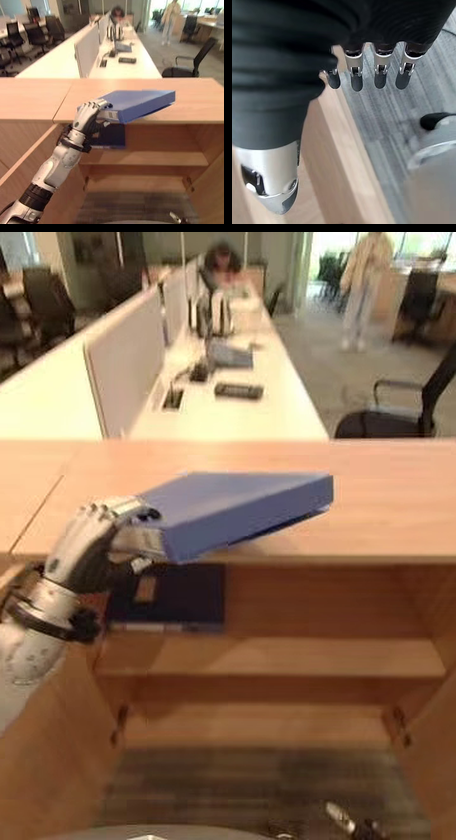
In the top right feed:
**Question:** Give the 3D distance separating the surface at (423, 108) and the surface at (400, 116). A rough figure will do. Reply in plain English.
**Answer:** As the crow flies, the surface at (423, 108) to the surface at (400, 116) is 9 centimeters.

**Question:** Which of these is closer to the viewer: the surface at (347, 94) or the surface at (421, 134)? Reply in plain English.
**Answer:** Looking at the surface at (347, 94) and the surface at (421, 134), what sits nearer the lens is the surface at (421, 134).

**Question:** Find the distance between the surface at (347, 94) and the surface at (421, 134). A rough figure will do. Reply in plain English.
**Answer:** A straight line from the surface at (347, 94) to the surface at (421, 134) would be 38 centimeters long.

